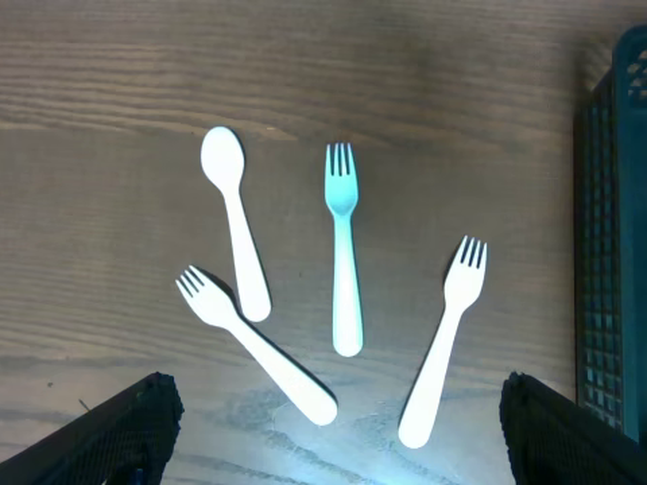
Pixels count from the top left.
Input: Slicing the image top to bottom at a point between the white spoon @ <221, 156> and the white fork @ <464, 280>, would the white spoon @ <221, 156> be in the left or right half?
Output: left
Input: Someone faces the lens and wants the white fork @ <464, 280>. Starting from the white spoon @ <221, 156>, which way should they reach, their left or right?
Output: left
